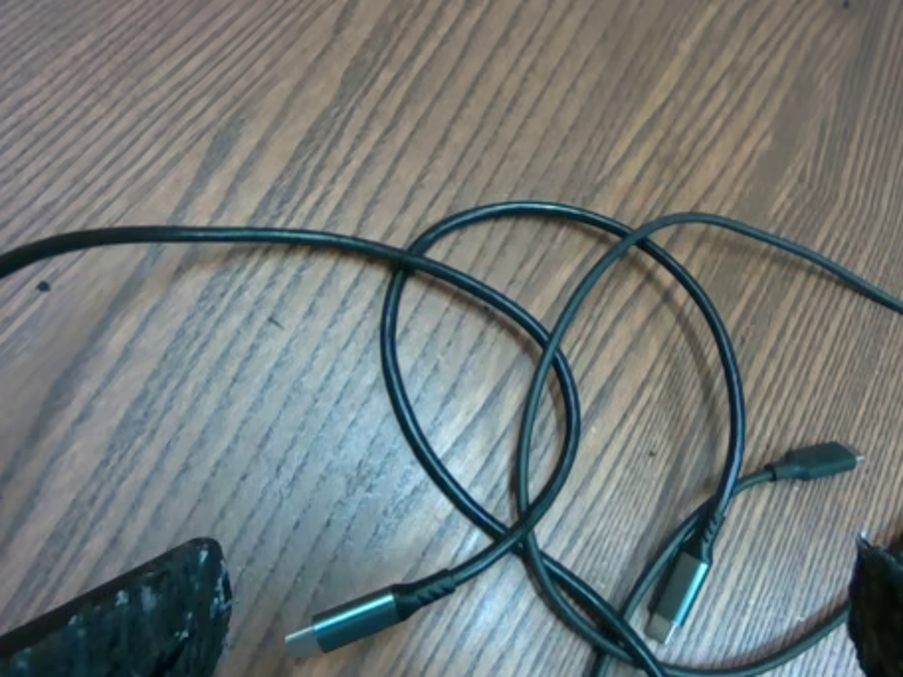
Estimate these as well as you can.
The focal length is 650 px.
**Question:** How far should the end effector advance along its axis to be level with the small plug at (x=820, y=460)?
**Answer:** 4.5 inches

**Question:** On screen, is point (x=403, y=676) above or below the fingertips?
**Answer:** below

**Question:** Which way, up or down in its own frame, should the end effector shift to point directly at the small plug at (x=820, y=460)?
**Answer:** down

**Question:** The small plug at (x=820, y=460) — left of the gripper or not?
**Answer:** nope

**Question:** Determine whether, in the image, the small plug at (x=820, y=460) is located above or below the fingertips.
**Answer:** above

